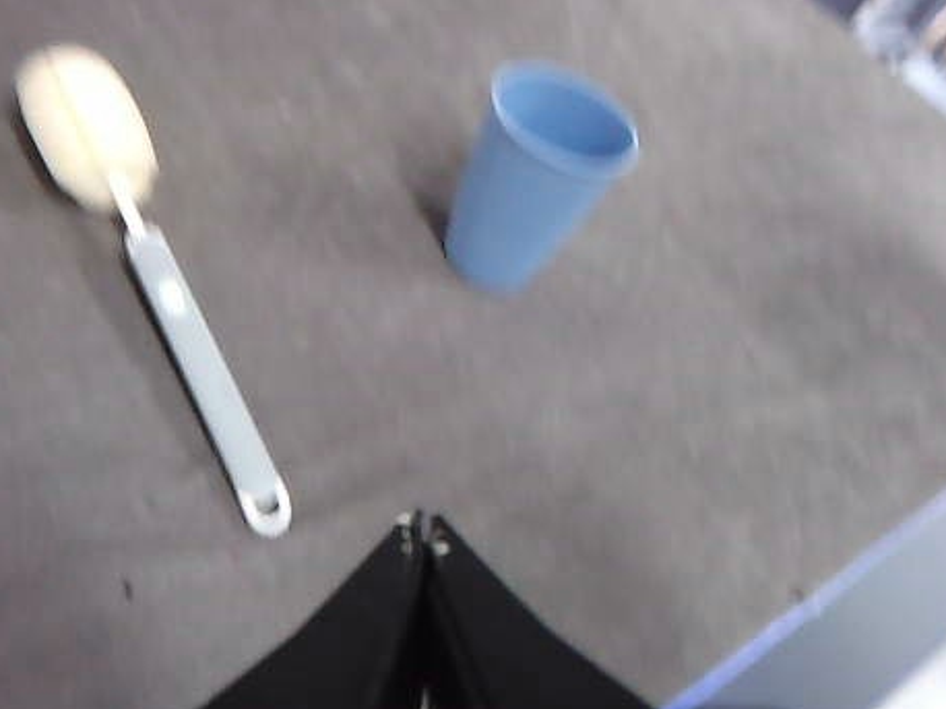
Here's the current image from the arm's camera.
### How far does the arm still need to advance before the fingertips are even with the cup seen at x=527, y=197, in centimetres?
approx. 36.6 centimetres

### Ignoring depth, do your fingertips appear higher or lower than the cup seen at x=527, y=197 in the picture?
lower

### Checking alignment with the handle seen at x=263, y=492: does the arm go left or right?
left

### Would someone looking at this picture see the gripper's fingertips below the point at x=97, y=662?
no

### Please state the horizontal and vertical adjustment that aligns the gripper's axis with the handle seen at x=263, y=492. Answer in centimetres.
left by 6.7 centimetres; down by 12.0 centimetres

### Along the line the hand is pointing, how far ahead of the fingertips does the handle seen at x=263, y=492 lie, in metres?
approx. 0.236 metres

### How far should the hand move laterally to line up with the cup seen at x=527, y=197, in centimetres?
right by 5.4 centimetres

